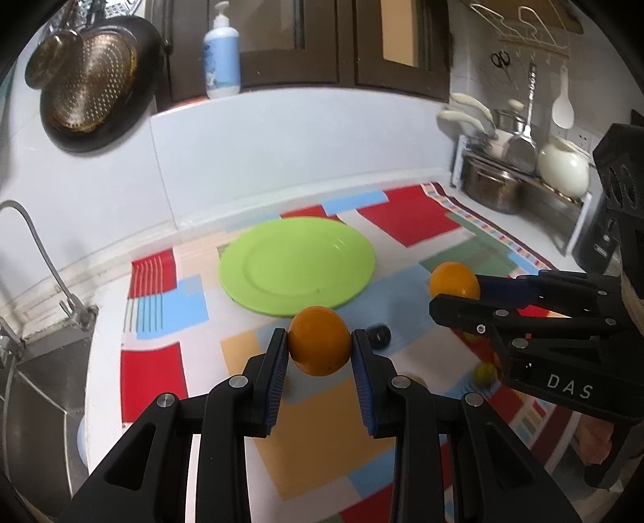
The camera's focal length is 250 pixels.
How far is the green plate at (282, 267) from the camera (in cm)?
34.3
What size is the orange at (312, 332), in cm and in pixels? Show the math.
Real size ≈ 3.4 cm
Opposite edges: (300, 311), (335, 371)
Size in the image = √((335 - 300)² + (371 - 311)²) = 69 px
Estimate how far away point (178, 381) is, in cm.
20.9
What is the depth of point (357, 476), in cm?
14.6
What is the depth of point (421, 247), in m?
0.386
